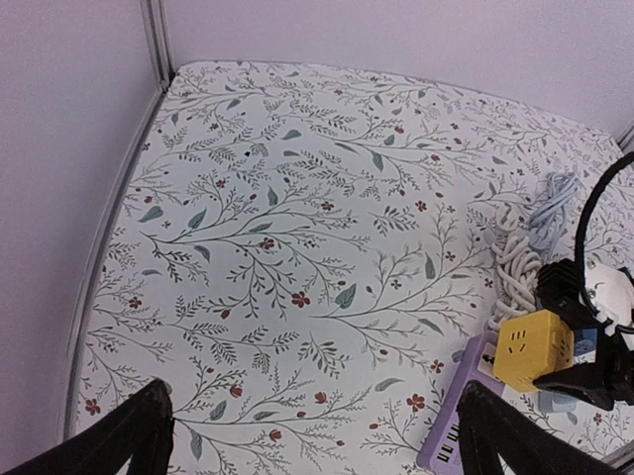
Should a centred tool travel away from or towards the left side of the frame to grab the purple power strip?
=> away from
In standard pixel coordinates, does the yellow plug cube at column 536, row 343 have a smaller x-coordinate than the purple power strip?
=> no
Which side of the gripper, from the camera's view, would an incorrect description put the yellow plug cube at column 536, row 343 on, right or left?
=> left
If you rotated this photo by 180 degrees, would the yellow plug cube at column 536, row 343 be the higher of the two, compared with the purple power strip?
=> no
